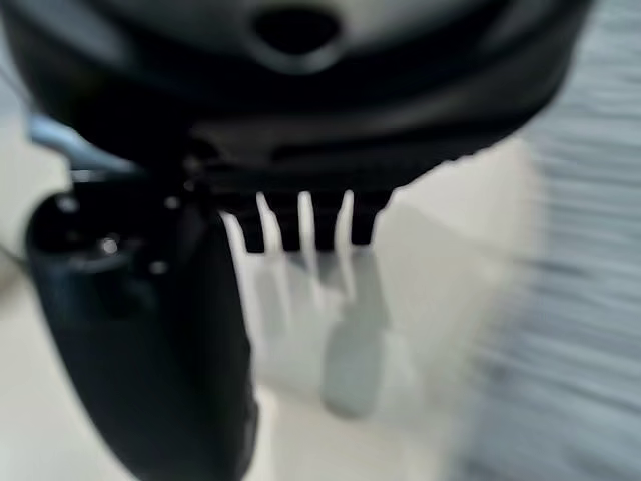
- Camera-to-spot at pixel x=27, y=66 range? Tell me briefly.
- About 5.6 cm.
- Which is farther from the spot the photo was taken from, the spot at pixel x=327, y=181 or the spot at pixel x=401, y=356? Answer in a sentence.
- It's the spot at pixel x=401, y=356.
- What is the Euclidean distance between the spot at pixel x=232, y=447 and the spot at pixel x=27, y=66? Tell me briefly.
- About 9.1 cm, straight-line.
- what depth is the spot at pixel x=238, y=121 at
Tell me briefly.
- About 6.1 cm.
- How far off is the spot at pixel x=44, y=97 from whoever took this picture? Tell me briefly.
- Roughly 6.0 cm.
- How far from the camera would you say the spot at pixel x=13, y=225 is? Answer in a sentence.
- It's 27.3 cm away.
